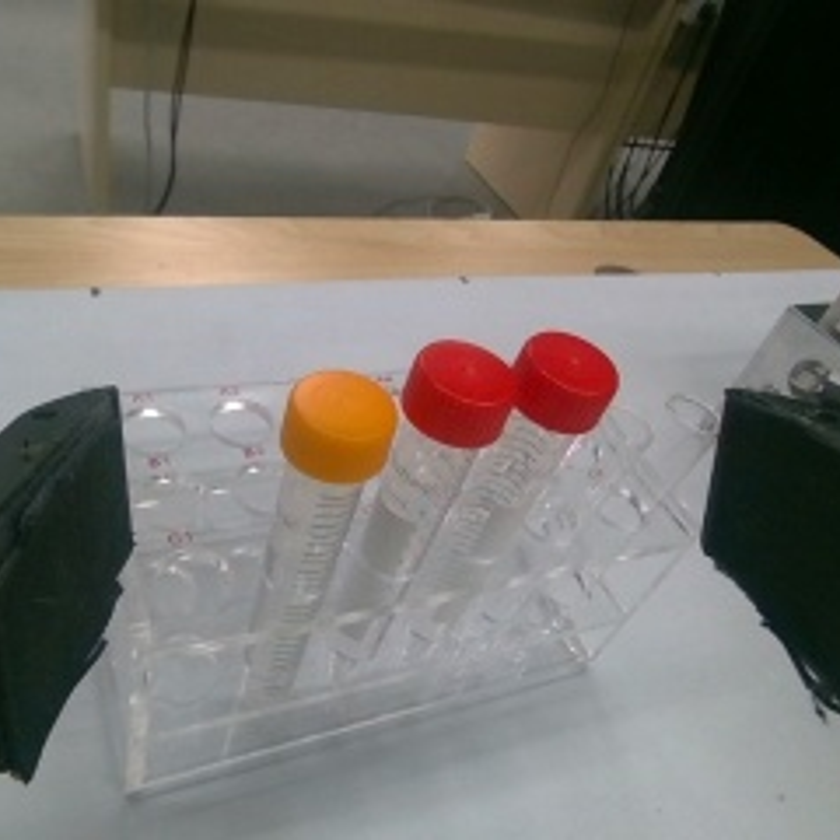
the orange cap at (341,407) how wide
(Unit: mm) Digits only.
20
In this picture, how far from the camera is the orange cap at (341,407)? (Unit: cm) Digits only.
13.9
